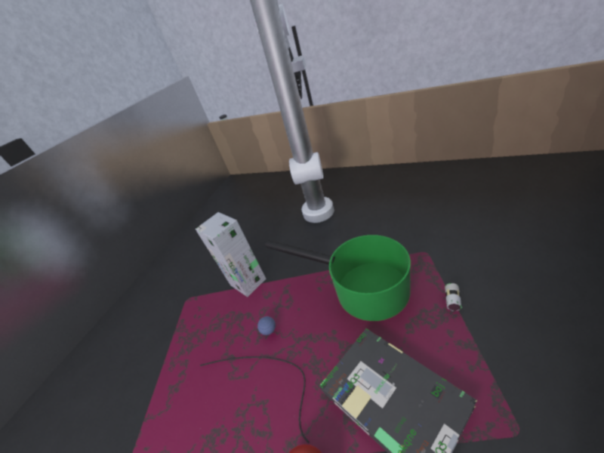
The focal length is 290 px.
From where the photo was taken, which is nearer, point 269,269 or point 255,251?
point 269,269

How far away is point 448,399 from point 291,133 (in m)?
0.67

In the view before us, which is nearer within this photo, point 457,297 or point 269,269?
point 457,297

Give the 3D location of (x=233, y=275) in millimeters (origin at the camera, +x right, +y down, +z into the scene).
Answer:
(-167, 119, 721)

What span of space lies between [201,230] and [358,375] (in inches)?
17.59

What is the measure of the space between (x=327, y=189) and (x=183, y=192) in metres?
0.55

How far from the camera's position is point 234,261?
704 millimetres

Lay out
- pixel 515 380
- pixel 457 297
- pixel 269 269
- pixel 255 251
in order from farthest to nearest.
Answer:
pixel 255 251 > pixel 269 269 > pixel 457 297 > pixel 515 380

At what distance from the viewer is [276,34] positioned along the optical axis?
26.63 inches

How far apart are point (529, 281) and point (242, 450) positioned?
63.9 cm

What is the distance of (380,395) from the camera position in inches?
19.37

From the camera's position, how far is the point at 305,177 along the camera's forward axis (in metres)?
0.84

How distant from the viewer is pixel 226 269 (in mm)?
734

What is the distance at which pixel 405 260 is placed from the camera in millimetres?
647

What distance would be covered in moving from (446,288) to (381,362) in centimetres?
21.5

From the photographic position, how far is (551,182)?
80.8cm

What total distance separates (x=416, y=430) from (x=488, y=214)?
571mm

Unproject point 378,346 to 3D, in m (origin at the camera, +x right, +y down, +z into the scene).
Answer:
(0.145, 0.226, 0.556)

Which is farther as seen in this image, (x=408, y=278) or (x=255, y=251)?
(x=255, y=251)

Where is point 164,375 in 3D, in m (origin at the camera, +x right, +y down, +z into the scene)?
(-0.306, 0.331, 0.653)

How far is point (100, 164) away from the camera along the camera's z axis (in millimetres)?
841

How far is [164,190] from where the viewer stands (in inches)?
41.26

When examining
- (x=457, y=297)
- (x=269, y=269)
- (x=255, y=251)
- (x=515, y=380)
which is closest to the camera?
(x=515, y=380)
